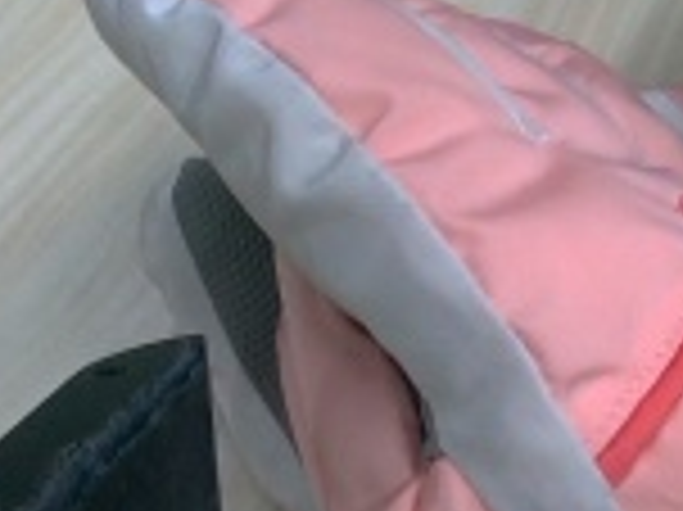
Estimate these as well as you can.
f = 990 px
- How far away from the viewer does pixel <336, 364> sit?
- 10.4cm
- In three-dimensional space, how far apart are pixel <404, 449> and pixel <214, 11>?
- 5.8cm
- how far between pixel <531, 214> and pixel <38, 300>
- 13.1cm
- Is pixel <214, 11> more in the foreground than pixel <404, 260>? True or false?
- false
